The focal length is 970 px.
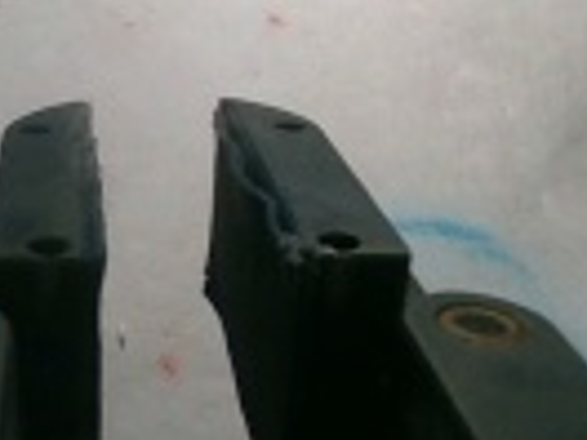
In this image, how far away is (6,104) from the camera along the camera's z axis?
0.607ft

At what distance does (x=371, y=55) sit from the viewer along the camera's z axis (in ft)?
0.737

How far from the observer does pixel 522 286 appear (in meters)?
0.188

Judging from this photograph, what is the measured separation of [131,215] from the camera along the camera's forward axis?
6.87 inches

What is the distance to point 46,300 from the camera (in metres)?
0.078

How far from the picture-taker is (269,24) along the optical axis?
0.734 feet

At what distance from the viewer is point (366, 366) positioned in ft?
0.279

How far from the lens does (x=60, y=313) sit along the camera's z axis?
78 mm

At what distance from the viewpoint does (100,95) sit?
194 millimetres
